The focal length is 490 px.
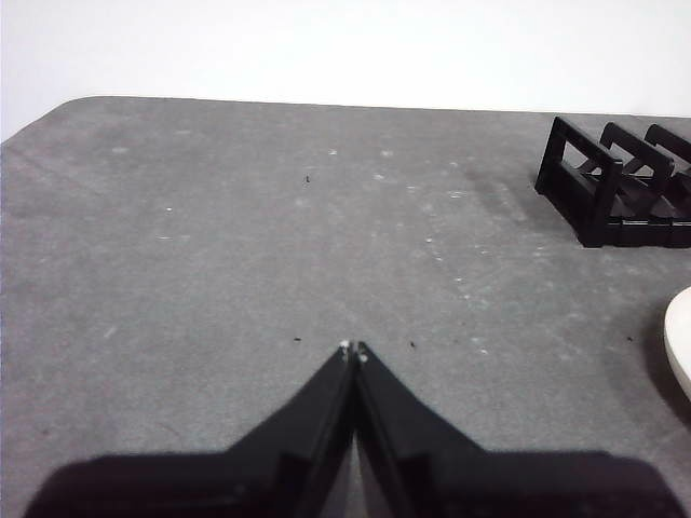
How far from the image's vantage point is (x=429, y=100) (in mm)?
742

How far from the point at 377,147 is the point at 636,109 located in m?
0.468

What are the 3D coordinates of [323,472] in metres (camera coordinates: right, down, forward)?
(-0.005, 0.036, 0.083)

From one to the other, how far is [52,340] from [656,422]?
0.346 meters

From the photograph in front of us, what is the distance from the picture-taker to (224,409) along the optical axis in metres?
0.258

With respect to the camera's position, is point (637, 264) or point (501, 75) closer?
point (637, 264)

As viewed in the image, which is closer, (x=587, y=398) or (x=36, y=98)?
(x=587, y=398)

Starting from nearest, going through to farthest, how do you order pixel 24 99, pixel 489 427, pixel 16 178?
pixel 489 427 → pixel 16 178 → pixel 24 99

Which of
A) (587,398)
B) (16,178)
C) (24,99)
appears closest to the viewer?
(587,398)

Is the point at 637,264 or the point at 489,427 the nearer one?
the point at 489,427

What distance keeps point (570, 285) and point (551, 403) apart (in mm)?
127

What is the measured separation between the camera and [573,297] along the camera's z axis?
0.360 meters

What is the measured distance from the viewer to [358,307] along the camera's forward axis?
0.335m

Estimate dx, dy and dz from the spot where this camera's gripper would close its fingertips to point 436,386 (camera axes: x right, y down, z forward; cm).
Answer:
(4.7, 4.6, 14.7)

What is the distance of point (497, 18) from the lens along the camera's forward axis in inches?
27.09

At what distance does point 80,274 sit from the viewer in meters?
0.346

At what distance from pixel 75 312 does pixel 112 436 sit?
0.108 metres

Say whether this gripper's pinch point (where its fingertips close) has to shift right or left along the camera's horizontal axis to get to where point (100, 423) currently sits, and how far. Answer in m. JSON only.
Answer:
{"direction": "left", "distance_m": 0.126}

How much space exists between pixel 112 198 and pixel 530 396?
38.0 centimetres

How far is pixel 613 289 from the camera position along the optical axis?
0.371 metres

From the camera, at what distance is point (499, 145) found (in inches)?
24.69

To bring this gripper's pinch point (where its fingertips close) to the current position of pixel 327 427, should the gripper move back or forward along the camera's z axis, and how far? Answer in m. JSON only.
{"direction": "back", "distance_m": 0.047}

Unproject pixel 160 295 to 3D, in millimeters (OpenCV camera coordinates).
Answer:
(-130, 24, 332)

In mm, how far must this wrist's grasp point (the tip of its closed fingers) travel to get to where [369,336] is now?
181

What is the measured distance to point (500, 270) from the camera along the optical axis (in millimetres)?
384

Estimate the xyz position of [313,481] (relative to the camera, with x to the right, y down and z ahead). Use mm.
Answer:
(-6, 34, 75)

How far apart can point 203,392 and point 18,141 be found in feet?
1.453
